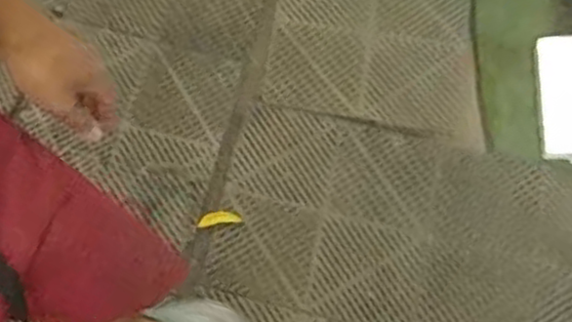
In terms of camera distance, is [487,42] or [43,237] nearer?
[43,237]

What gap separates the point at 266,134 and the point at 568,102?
0.59 metres

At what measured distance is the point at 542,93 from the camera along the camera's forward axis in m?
1.53

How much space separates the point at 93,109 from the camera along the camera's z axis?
672 mm

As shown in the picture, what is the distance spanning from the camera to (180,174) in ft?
4.68

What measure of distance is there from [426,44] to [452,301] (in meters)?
0.55

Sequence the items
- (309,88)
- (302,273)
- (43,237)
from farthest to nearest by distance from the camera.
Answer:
(309,88), (302,273), (43,237)

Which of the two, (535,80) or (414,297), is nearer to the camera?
(414,297)

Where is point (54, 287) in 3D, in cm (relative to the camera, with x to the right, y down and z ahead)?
(-22.1, 12.1, 67.6)

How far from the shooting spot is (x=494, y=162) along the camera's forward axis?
4.971ft

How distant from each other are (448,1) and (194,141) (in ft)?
2.09

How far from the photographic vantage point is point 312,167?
58.08 inches

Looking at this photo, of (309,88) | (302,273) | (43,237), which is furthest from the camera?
(309,88)

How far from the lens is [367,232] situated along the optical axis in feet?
4.74

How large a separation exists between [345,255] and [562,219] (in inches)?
16.74

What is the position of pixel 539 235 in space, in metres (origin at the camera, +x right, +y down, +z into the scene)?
(0.479, 0.144, 1.465)

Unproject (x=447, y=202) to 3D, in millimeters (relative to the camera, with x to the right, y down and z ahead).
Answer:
(312, 82, 1482)

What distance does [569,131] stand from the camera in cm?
149.9

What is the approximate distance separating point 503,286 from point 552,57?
473 millimetres

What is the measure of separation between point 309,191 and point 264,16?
414mm

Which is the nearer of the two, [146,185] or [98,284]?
[98,284]

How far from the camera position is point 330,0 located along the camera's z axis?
63.84 inches

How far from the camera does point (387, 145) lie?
150.4 centimetres
